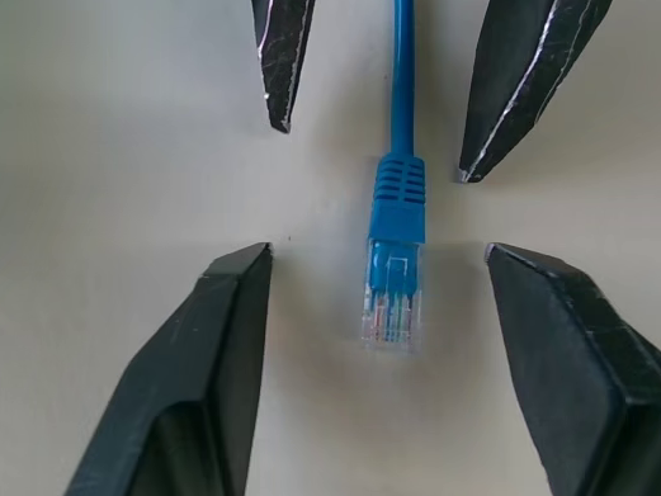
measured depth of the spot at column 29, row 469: 9.6 cm
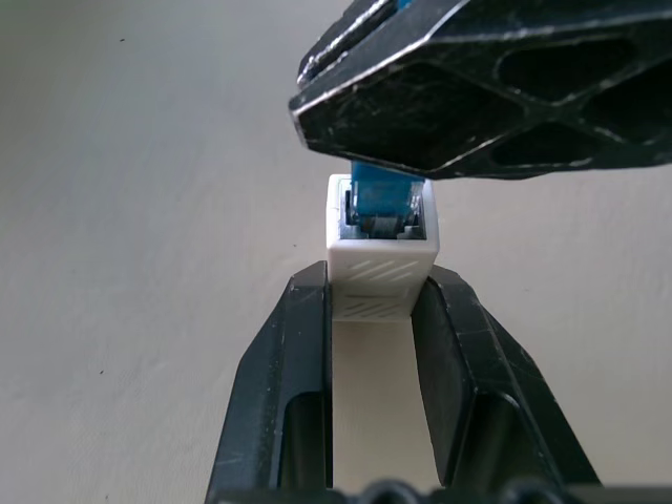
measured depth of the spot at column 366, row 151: 6.0 cm
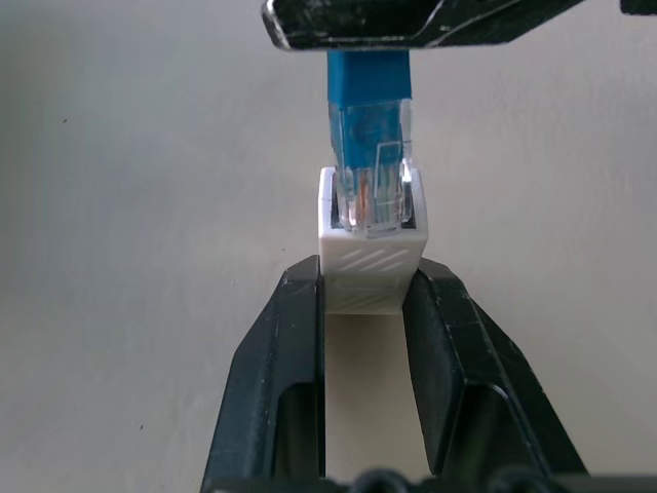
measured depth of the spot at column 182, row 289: 10.3 cm
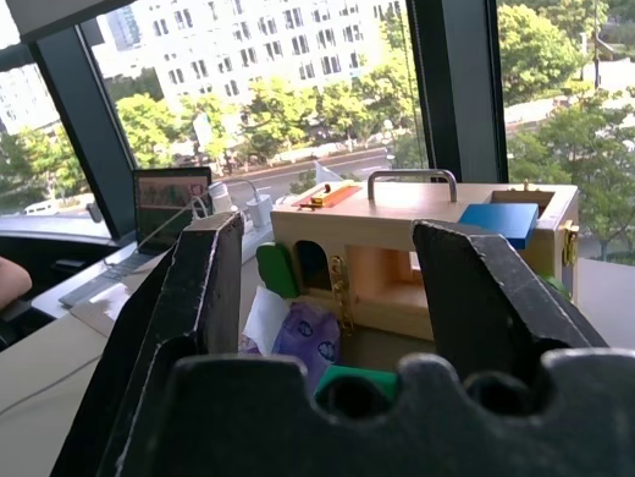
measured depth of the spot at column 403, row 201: 47.7 cm
